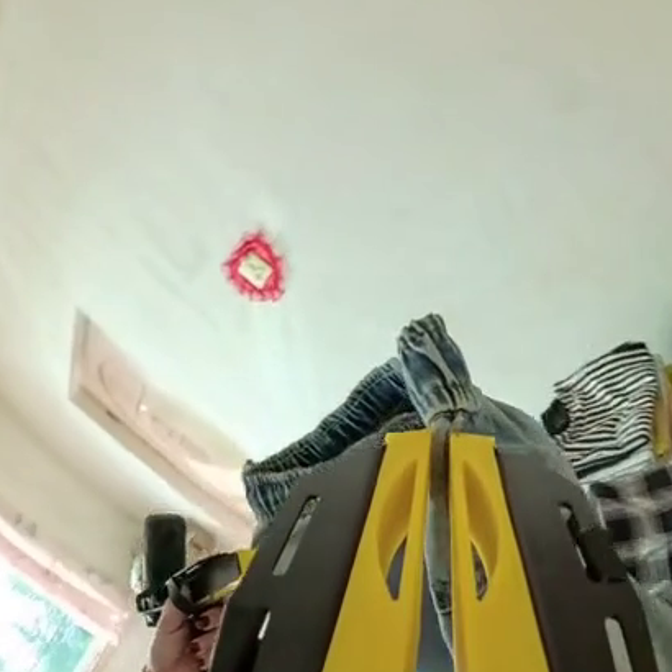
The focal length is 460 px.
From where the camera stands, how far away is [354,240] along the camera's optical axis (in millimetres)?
1290

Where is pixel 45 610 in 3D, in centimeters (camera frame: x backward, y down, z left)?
(-294.8, 198.0, 248.0)

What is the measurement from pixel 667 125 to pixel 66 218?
207.8 centimetres

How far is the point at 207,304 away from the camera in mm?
1726

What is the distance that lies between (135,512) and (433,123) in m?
3.667

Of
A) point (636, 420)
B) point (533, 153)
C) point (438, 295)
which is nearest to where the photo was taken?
point (636, 420)

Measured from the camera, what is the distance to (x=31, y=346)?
2.737m

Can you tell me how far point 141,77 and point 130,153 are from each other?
0.871 feet

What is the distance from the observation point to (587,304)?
1.060 metres

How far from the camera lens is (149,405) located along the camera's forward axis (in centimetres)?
260.6

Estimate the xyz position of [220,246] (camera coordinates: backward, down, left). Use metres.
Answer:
(-1.530, -0.298, 0.382)

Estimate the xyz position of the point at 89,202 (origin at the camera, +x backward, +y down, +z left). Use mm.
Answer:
(-1703, -549, 965)

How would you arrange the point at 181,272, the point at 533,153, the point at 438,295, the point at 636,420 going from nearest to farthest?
the point at 636,420, the point at 533,153, the point at 438,295, the point at 181,272

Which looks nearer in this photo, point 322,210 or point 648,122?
point 648,122

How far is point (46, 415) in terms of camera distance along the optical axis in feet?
10.939

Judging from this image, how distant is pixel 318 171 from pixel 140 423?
218.8cm

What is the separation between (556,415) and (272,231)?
3.126 ft

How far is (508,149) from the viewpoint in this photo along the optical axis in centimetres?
97.4

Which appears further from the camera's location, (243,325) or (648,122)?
(243,325)

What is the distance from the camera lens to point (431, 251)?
1.201 meters

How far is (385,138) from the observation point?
1.099 meters

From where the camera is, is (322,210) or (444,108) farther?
(322,210)

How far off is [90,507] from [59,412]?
35.55 inches
